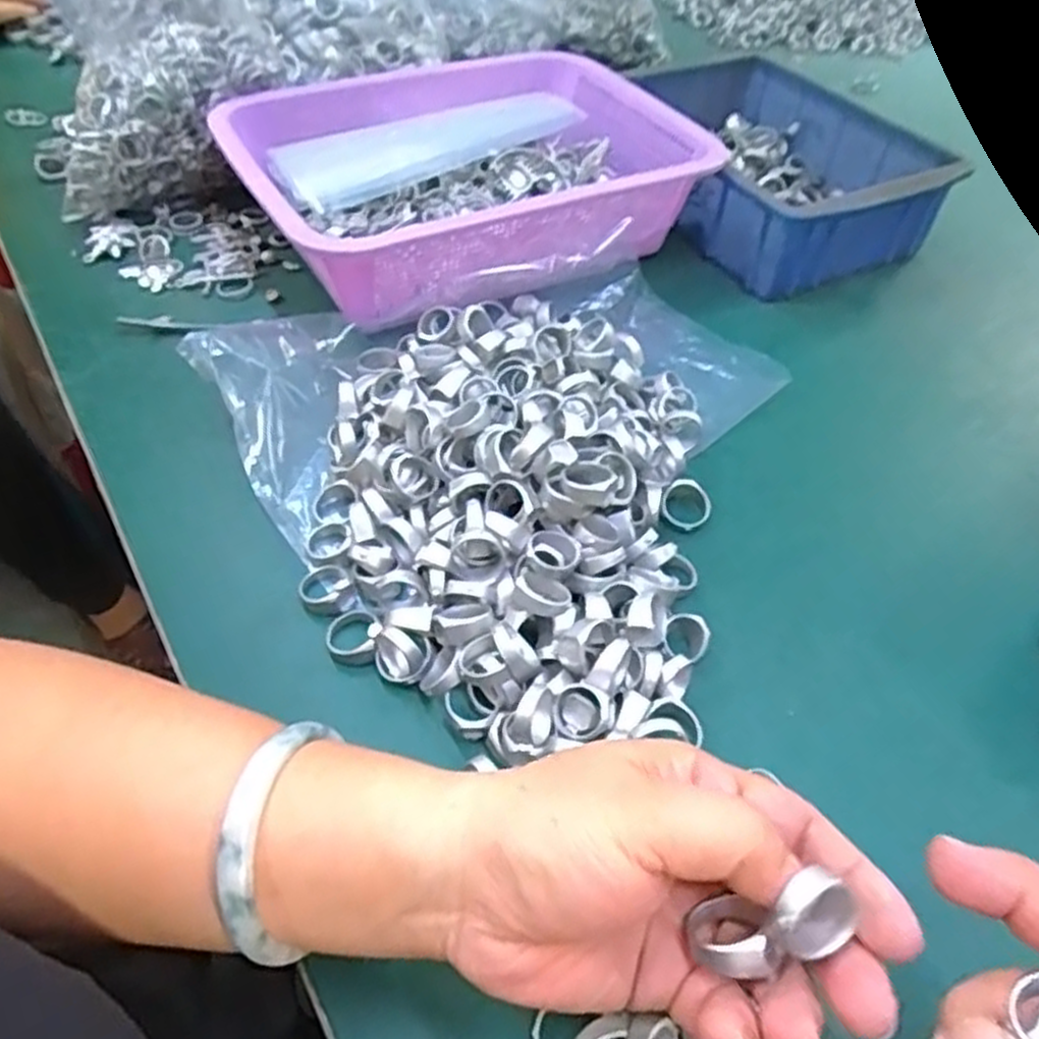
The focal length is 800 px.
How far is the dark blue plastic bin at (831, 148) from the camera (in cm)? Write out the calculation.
Edges: (634, 78), (930, 230)
Actual size ≈ 25.9 cm
Size in pixels = √((930 - 634)² + (230 - 78)²) = 333 px
Distance = focal length · actual size / size in pixels = 800 · 25.9 / 333 = 62.2 cm
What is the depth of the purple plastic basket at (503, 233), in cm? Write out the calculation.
Edges: (273, 223), (720, 141)
Actual size ≈ 32.2 cm
Size in pixels = √((720 - 273)² + (223 - 141)²) = 454 px
Distance = focal length · actual size / size in pixels = 800 · 32.2 / 454 = 56.7 cm
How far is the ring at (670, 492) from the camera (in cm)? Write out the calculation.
Edges: (687, 477), (687, 532)
Actual size ≈ 2.9 cm
Size in pixels = 532 - 477 = 55 px
Distance = focal length · actual size / size in pixels = 800 · 2.9 / 55 = 42.2 cm
